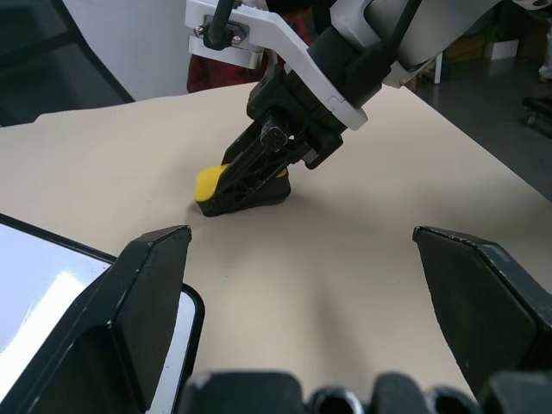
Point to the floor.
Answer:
[484, 96]

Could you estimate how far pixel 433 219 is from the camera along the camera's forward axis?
21.8 cm

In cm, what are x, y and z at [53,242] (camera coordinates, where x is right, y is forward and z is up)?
(-9.6, 14.6, -1.5)

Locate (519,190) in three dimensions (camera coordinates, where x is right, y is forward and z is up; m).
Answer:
(0.168, 0.232, 0.013)

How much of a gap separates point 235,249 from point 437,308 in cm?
14.0

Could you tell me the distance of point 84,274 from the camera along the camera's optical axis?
14.2 centimetres

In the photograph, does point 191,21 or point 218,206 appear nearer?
point 191,21

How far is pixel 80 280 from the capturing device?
14.0 cm

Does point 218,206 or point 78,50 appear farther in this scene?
point 78,50

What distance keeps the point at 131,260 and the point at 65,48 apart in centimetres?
91.1

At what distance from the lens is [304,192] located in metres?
0.25

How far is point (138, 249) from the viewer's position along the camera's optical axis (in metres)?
0.07

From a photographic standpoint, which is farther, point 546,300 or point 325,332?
point 325,332

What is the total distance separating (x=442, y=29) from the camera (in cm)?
16.4

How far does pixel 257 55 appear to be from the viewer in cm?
17.7

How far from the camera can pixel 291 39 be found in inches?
6.43

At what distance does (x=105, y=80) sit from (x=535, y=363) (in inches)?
37.36

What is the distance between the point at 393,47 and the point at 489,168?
5.78 inches
